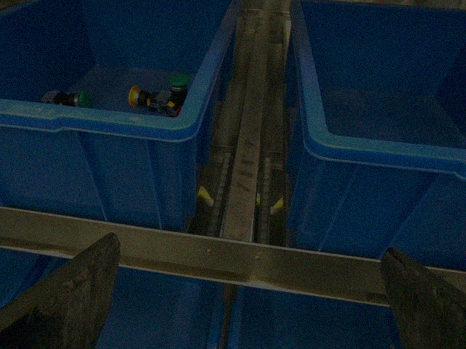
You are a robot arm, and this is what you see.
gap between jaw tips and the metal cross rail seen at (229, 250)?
249 millimeters

